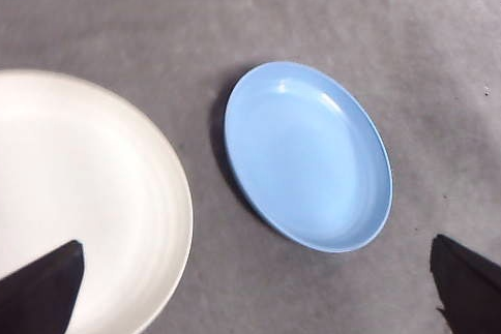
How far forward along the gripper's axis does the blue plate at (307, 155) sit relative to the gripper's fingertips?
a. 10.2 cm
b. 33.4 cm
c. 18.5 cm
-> b. 33.4 cm
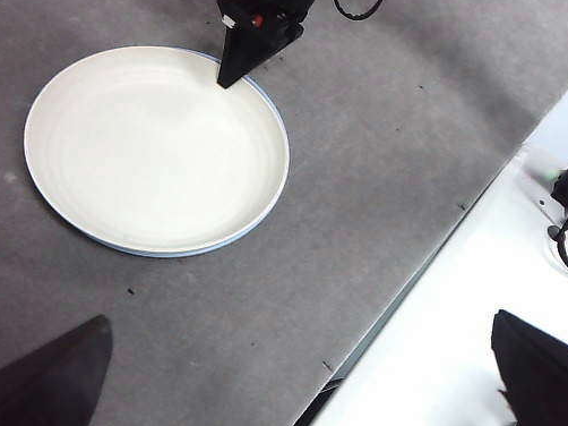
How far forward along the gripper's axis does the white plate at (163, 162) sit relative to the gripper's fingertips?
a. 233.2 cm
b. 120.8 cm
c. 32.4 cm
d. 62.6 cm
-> c. 32.4 cm
